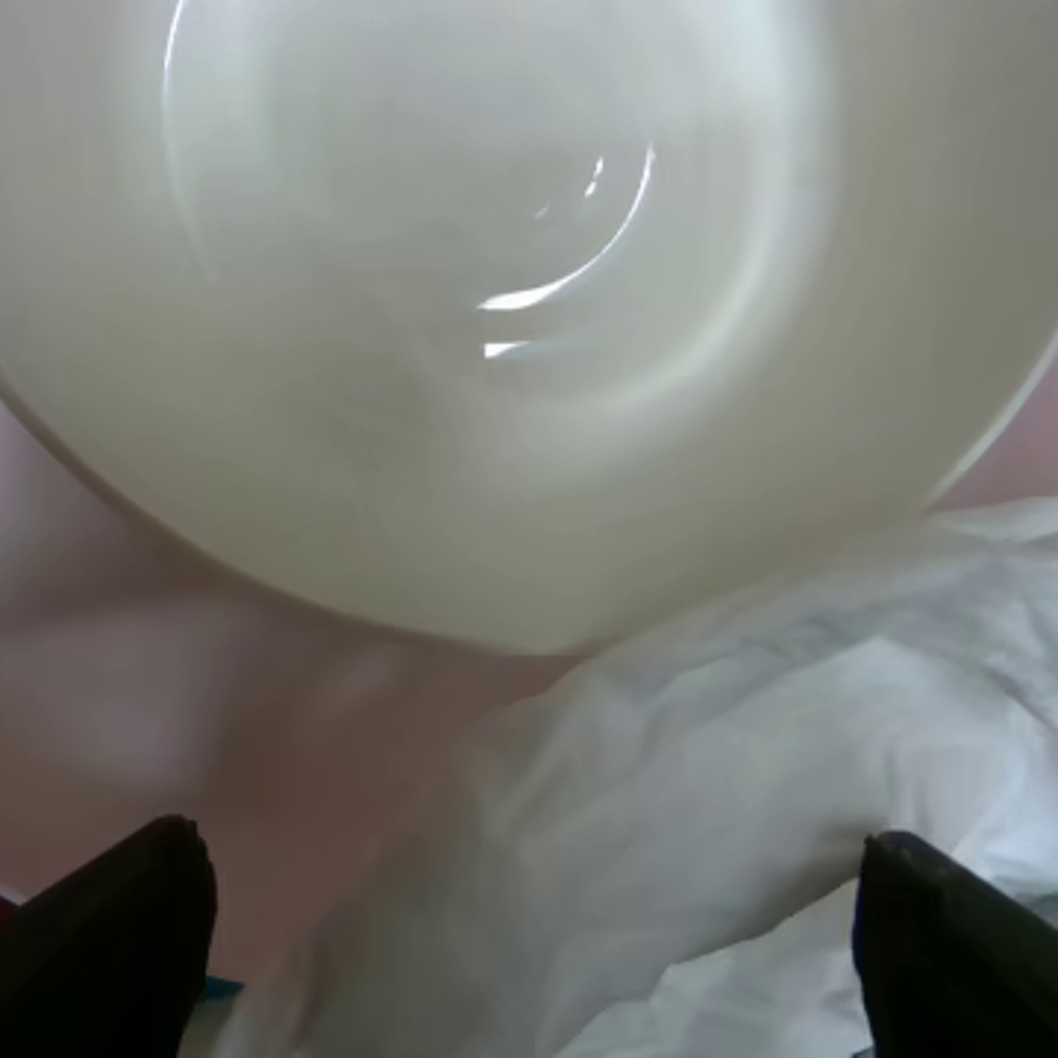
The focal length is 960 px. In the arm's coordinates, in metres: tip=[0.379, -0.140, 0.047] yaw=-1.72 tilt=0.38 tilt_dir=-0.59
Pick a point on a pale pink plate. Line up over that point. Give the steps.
Pale pink plate: pixel (42, 686)
Where the gripper would land: (528, 870)
Error right in the image ≈ -0.058 m
Error up in the image ≈ 0.009 m
Image right, in the arm's axes = (cos(yaw), sin(yaw)) = (cos(-1.72), sin(-1.72)) = (-0.149, -0.989)
Image up, in the arm's axes = (-sin(yaw), cos(yaw)) = (0.989, -0.149)
Move = error right × image right + error up × image up = -0.058 × (-0.149, -0.989) + 0.009 × (0.989, -0.149) = (0.018, 0.056) m
New position = tip + move = (0.379, -0.140) + (0.018, 0.056) = (0.397, -0.084) m
Length of the move = √(0.018² + 0.056²) = 0.059 m
Lined up before the move (within 0.02 m)? 0.059 ≥ 0.02, so no
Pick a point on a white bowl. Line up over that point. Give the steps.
White bowl: pixel (518, 304)
Where the gripper would land: (528, 870)
Error right in the image ≈ 0.005 m
Error up in the image ≈ 0.060 m
Image right, in the arm's axes = (cos(yaw), sin(yaw)) = (cos(-1.72), sin(-1.72)) = (-0.149, -0.989)
Image up, in the arm's axes = (-sin(yaw), cos(yaw)) = (0.989, -0.149)
Move = error right × image right + error up × image up = 0.005 × (-0.149, -0.989) + 0.060 × (0.989, -0.149) = (0.059, -0.014) m
New position = tip + move = (0.379, -0.140) + (0.059, -0.014) = (0.438, -0.154) m
Length of the move = √(0.059² + (-0.014)²) = 0.061 m
Lined up before the move (within 0.02 m)? 0.061 ≥ 0.02, so no
